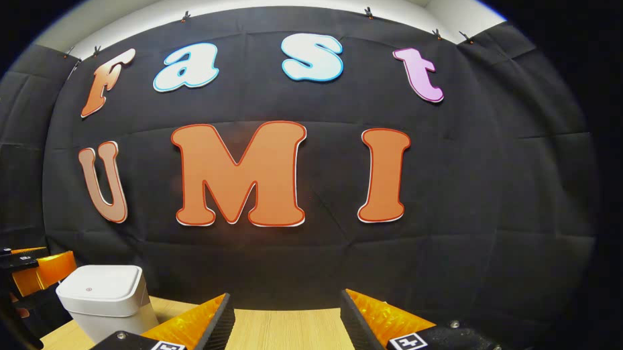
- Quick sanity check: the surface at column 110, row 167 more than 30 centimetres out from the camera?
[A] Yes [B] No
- A
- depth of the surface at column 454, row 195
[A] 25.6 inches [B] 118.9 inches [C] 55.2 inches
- A
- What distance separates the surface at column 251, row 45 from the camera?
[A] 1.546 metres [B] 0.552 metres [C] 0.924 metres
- B
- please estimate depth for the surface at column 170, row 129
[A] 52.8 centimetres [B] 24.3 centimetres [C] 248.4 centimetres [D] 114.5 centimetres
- A
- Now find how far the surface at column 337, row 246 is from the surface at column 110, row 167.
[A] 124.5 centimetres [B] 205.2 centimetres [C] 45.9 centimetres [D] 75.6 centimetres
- D
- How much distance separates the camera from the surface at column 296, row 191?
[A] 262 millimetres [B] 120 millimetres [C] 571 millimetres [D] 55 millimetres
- C
